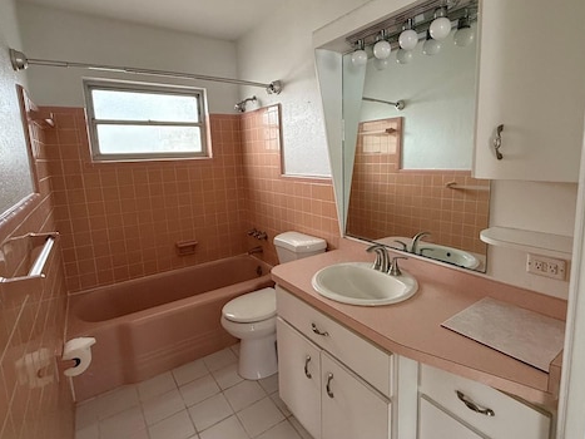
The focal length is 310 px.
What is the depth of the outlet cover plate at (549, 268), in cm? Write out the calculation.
Edges: (526, 263), (567, 271)
Real span ≈ 15.5 cm
Span in the image = √((567 - 526)² + (271 - 263)²) = 42 px
Depth = focal length · real span / span in the image = 310 · 15.5 / 42 = 114.4 cm
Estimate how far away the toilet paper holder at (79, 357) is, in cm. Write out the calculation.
Edges: (78, 337), (78, 376)
Real span ≈ 20.7 cm
Span in the image = 376 - 337 = 39 px
Depth = focal length · real span / span in the image = 310 · 20.7 / 39 = 164.5 cm
